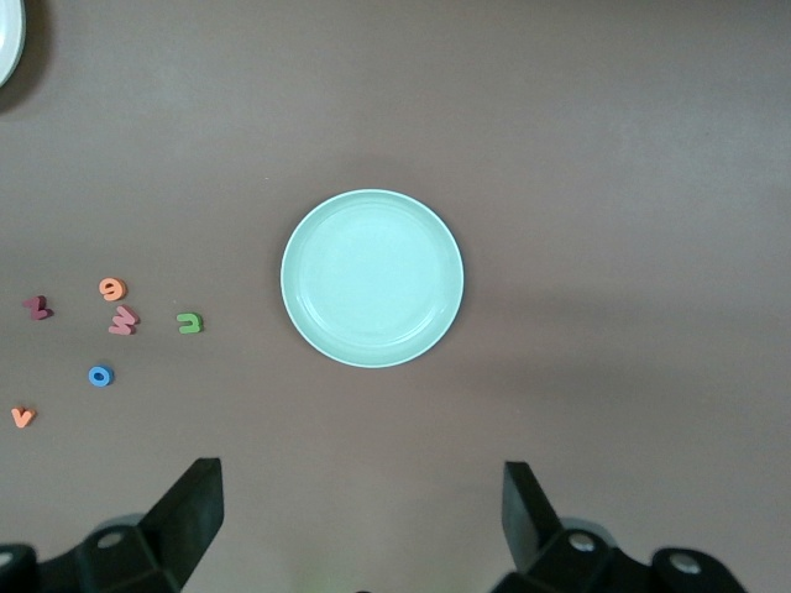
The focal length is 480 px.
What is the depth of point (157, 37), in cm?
48.7
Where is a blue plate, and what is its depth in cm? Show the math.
Location: (372, 272)
Edges: (281, 278), (462, 278)
Span in pixels = 462 - 281 = 181 px
Actual span ~ 19.9 cm
Distance = focal length * actual span / span in pixels = 480 * 19.9 / 181 = 52.8 cm
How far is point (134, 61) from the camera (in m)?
0.491
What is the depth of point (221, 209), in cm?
52.7
